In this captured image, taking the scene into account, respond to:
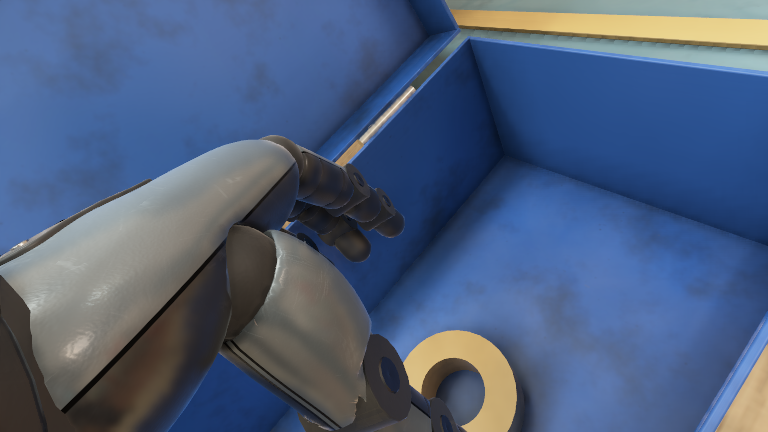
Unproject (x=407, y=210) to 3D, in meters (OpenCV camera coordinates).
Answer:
(0.017, -0.004, 0.300)

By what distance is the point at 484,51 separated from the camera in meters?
0.271

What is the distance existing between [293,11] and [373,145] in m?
0.094

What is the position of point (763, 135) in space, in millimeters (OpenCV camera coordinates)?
(172, -36, 186)

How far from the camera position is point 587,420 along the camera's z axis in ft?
0.731

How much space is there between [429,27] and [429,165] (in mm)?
97

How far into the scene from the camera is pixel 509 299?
0.280 meters

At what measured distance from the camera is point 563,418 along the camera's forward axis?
0.748 feet

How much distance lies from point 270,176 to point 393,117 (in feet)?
0.532

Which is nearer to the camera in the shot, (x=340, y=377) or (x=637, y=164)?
(x=340, y=377)

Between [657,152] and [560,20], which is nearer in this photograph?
[657,152]

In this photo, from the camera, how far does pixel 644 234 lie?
267 mm

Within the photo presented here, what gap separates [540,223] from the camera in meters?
0.303

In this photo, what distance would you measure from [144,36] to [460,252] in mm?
244

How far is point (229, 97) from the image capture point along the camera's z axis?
242 mm

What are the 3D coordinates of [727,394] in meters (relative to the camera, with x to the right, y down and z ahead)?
(0.097, 0.050, 0.116)

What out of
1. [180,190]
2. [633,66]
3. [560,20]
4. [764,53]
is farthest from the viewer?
[560,20]

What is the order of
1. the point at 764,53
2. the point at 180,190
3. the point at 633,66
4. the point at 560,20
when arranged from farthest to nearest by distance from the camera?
the point at 560,20 > the point at 764,53 > the point at 633,66 > the point at 180,190

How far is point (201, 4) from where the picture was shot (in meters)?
0.224

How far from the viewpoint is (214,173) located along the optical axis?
94 millimetres

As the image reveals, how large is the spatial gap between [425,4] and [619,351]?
0.247m

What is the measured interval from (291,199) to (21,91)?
0.175 metres

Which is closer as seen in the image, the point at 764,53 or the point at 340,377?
the point at 340,377
